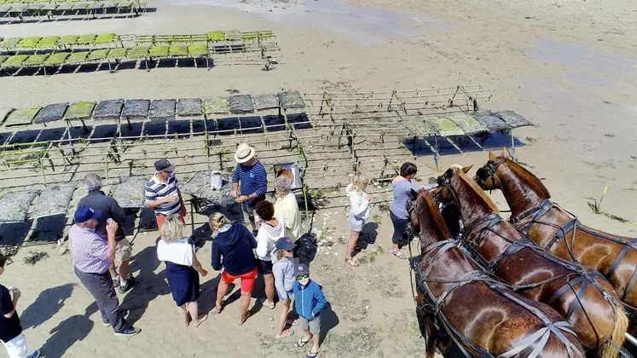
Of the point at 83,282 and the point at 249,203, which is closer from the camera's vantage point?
the point at 83,282

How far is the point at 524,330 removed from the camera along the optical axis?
4.09 meters

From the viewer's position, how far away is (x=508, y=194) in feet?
21.6

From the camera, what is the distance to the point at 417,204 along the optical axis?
234 inches

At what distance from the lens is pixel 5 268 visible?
7.58 m

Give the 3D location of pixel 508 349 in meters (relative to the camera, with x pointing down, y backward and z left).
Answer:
(1.85, -4.12, -2.06)

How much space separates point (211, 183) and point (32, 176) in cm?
495

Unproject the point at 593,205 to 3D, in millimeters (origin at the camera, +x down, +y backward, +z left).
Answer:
(691, -9820, -7065)

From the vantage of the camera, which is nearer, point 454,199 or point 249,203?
point 454,199

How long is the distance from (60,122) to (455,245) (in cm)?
1423

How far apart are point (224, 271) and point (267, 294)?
1.02 m

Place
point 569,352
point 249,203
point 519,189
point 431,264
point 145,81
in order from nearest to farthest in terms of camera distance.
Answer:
point 569,352
point 431,264
point 519,189
point 249,203
point 145,81

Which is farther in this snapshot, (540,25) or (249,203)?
(540,25)

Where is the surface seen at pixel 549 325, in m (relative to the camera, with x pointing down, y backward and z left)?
(1.53, -3.98, -2.41)

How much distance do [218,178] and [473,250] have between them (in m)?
5.48

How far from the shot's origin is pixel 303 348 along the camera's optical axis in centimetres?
619

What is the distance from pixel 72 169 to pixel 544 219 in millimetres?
11490

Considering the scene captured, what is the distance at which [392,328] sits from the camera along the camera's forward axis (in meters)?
6.58

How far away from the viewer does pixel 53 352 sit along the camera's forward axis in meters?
6.03

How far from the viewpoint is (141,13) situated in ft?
88.4

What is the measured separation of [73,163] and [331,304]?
8.48m

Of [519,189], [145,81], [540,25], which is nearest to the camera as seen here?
[519,189]
